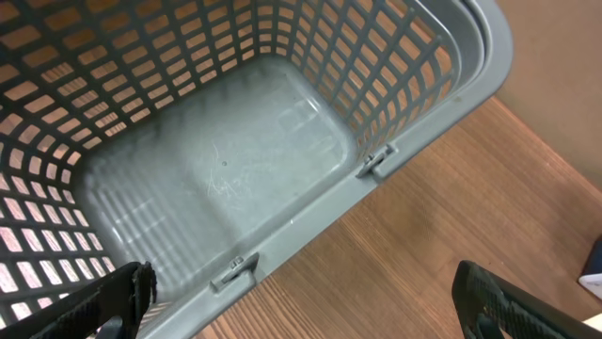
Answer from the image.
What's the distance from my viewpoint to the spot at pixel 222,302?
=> 14.9 cm
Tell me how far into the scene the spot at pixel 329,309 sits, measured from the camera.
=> 41.3 cm
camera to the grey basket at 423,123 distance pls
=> 19.2 cm
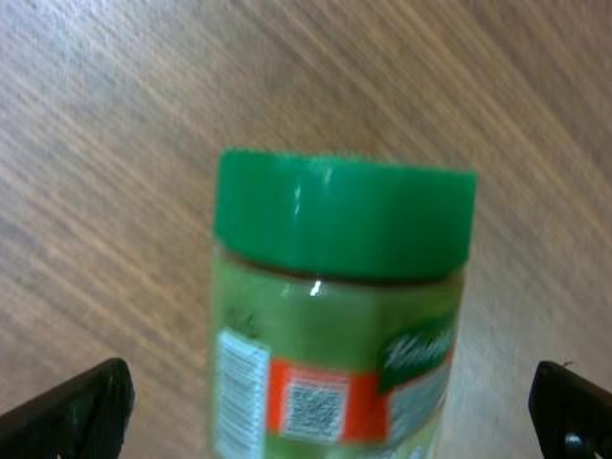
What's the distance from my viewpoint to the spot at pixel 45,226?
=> 13.8 cm
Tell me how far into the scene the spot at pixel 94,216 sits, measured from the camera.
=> 13.9 cm
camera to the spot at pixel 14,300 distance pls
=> 14.2 cm
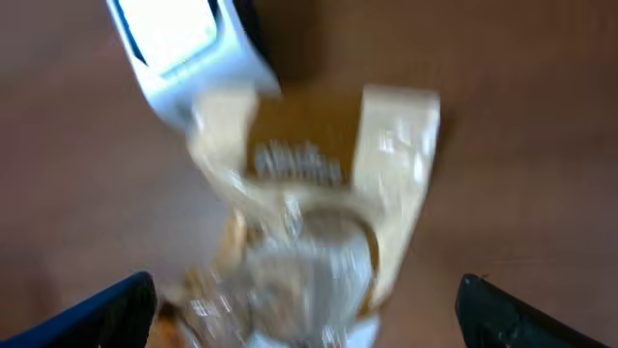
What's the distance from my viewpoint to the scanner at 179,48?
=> 19.9 cm
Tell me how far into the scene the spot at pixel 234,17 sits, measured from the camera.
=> 19.0 cm
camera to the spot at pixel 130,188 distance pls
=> 28.6 cm
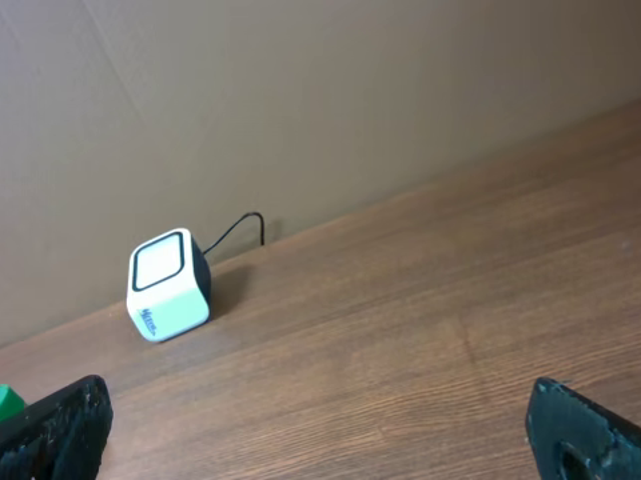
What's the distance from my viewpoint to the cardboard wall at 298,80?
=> 56.6 cm
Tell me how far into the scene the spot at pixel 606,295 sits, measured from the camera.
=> 31.9 cm
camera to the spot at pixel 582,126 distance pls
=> 57.3 cm
